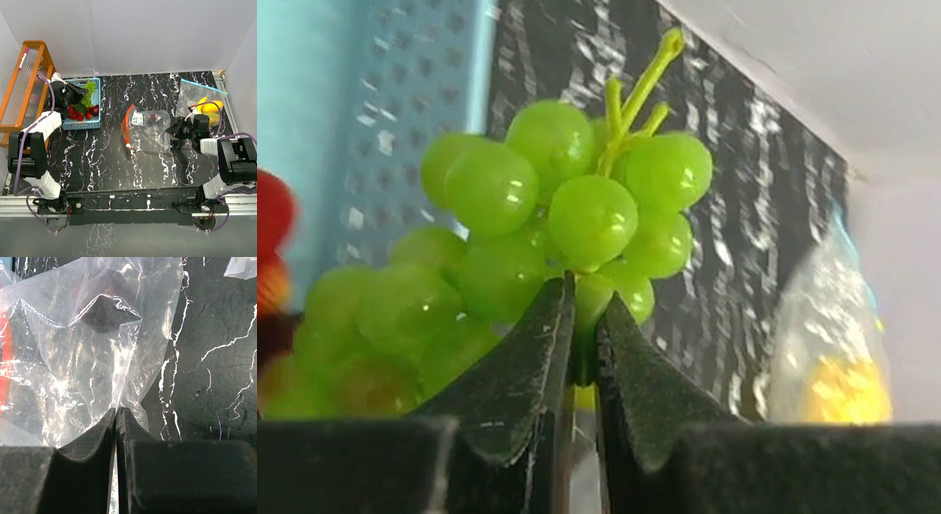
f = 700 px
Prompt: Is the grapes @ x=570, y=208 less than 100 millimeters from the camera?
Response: No.

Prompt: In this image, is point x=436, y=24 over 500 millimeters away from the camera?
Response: No.

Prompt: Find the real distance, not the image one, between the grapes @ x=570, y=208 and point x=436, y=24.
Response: Around 165 millimeters.

